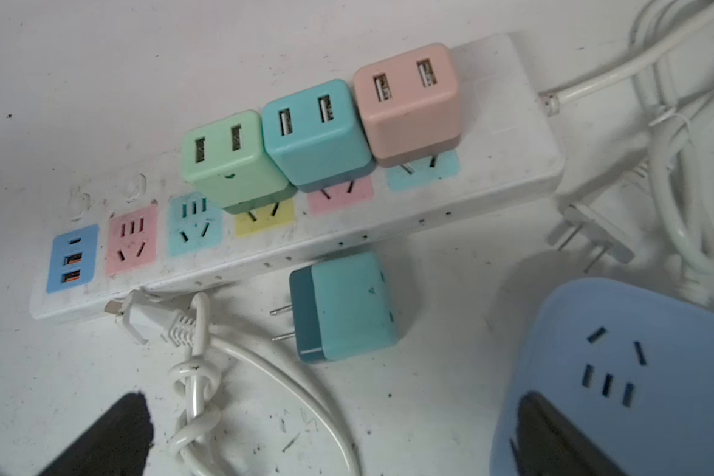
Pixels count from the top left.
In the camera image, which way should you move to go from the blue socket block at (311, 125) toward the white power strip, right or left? left
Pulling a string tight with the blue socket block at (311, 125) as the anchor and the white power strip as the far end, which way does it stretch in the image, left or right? left
